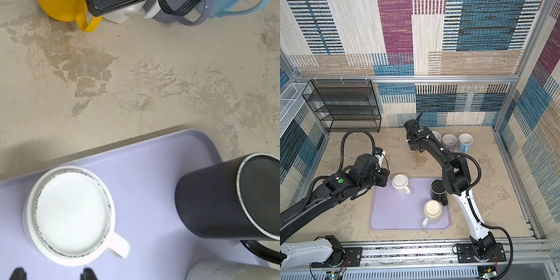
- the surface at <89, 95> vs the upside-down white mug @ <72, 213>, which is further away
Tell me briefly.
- The surface at <89, 95>, I'd say.
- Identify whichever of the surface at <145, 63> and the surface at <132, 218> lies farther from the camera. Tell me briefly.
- Probably the surface at <145, 63>.
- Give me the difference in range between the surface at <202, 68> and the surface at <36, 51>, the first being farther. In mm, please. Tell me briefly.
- It's 130 millimetres deeper.
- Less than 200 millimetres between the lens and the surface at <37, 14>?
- No
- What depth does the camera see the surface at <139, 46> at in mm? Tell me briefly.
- About 418 millimetres from the camera.
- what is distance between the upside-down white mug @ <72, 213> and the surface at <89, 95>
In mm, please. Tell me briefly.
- About 186 millimetres apart.
